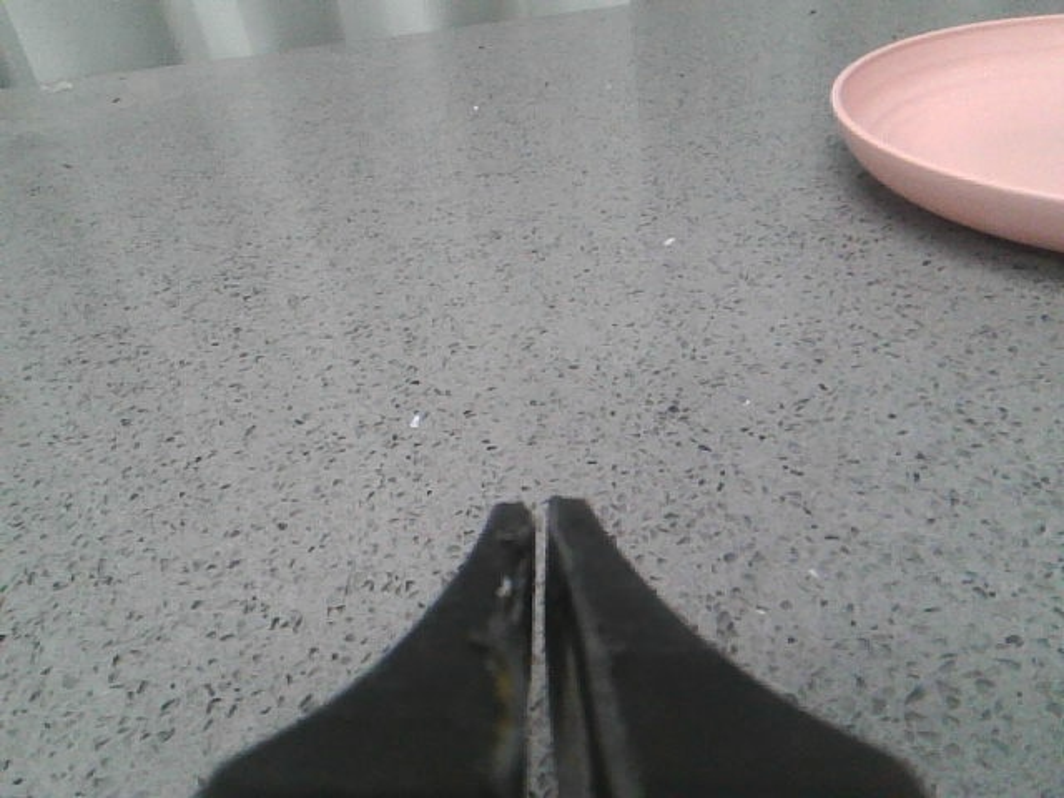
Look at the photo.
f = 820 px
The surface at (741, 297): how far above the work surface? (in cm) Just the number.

0.0

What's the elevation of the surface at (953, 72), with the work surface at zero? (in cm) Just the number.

1.6

